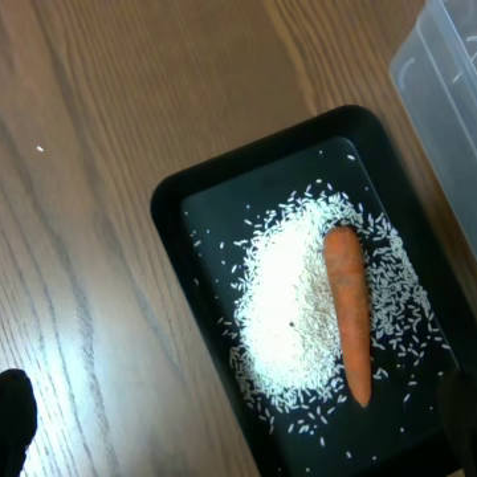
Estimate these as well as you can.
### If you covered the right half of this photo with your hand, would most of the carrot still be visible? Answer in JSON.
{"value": "no"}

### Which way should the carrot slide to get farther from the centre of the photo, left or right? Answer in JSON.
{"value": "right"}

